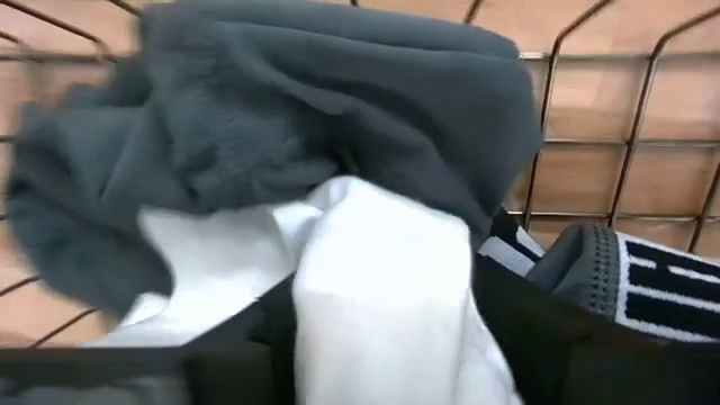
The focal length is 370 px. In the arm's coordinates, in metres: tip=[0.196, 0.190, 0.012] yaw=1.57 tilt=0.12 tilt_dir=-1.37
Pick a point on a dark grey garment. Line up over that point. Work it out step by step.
Dark grey garment: pixel (245, 135)
Going straight down, the gripper lands at: (401, 265)
Error right in the picture ≈ -0.045 m
Error up in the picture ≈ 0.038 m
Picture right, in the arm's axes = (cos(yaw), sin(yaw)) = (cos(1.57), sin(1.57)) = (0.001, 1.000)
Picture up, in the arm's axes = (-sin(yaw), cos(yaw)) = (-1.000, 0.001)
Move = error right · picture right + error up · picture up = -0.045 · (0.001, 1.000) + 0.038 · (-1.000, 0.001) = (-0.038, -0.045) m
Target = tip + move = (0.196, 0.190) + (-0.038, -0.045) = (0.158, 0.145) m
Distance to move = √((-0.038)² + (-0.045)²) = 0.059 m
Lined up to begin with (within 0.02 m)? 0.059 ≥ 0.02, so no
